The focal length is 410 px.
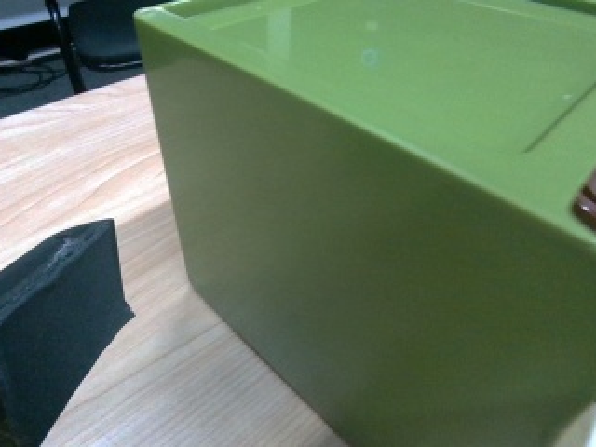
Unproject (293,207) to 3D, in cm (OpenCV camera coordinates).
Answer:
(-0.1, -0.4, 10.6)

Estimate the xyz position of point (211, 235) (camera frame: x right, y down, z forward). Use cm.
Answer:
(-3.3, 0.5, 15.4)

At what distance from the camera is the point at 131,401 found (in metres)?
0.161

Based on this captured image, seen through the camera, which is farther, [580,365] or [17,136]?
[17,136]

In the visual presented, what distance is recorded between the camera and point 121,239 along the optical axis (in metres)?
0.223

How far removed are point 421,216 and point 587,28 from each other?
0.358ft

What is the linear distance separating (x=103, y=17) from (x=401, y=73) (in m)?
1.120

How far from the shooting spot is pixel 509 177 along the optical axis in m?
0.067

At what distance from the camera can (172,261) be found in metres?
0.214

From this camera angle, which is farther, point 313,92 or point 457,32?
point 457,32

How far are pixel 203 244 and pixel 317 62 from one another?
86 millimetres

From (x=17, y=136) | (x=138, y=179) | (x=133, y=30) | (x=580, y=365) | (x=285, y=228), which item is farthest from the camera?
(x=133, y=30)

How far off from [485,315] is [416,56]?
0.212 ft

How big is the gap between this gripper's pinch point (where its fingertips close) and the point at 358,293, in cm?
1.9

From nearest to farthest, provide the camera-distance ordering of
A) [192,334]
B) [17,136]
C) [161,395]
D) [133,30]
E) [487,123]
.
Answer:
[487,123]
[161,395]
[192,334]
[17,136]
[133,30]

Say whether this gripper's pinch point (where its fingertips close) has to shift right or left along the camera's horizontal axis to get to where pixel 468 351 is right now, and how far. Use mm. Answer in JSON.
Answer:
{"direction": "right", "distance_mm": 29}

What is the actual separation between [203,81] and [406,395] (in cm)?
10.0

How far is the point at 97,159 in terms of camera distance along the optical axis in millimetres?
273

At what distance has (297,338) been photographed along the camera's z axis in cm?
14.0

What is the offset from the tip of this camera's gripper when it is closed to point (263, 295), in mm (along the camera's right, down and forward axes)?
(-17, 18, 30)

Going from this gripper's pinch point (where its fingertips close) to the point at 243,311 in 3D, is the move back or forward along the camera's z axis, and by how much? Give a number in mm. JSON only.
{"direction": "forward", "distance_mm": 53}

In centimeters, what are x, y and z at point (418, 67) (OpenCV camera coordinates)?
(2.8, -3.7, 9.7)

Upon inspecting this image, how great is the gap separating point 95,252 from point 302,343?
82 mm

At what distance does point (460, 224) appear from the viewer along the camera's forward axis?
2.78 inches

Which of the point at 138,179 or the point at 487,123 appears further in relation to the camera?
the point at 138,179

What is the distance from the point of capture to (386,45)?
0.379 ft

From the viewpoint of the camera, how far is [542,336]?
0.068 metres
